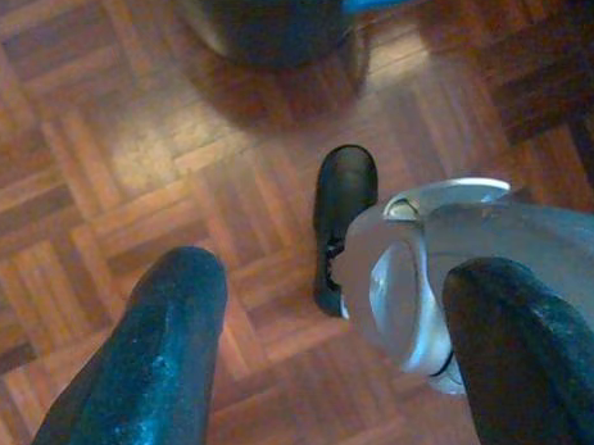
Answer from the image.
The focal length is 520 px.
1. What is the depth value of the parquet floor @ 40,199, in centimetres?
I'd say 62.2 centimetres.
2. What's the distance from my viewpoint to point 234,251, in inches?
About 24.7 inches.
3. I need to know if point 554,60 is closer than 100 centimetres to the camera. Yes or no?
yes
